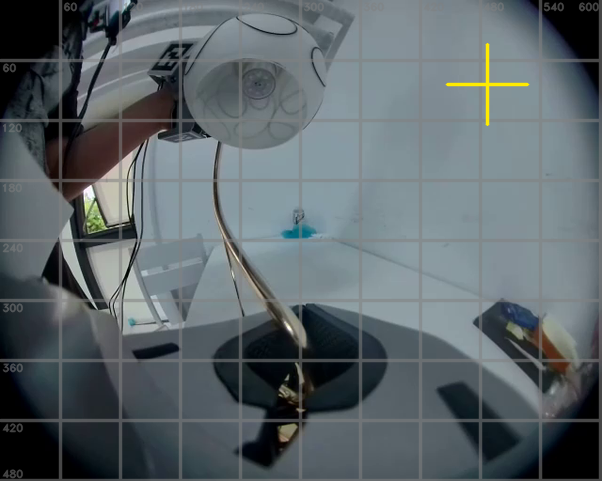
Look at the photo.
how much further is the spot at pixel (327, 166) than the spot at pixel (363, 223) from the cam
0.146 meters
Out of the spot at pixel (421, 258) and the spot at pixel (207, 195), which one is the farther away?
the spot at pixel (207, 195)
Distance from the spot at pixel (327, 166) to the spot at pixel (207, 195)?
0.646 meters
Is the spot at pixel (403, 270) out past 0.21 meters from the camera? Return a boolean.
true
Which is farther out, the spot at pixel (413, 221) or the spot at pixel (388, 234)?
the spot at pixel (388, 234)
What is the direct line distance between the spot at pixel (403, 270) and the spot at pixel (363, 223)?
0.246 meters
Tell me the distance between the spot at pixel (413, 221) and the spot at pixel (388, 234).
0.101 meters
